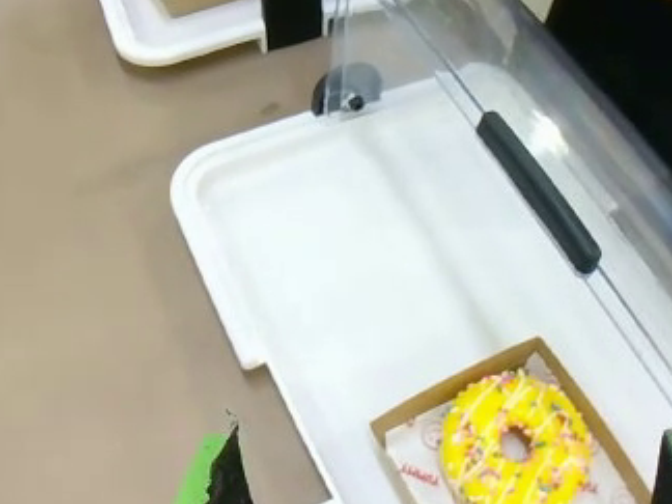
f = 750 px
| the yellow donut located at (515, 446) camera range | 43.4 cm |
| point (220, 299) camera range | 49.2 cm |
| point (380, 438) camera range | 44.4 cm |
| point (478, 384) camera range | 45.2 cm |
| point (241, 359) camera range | 46.8 cm |
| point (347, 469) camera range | 44.7 cm |
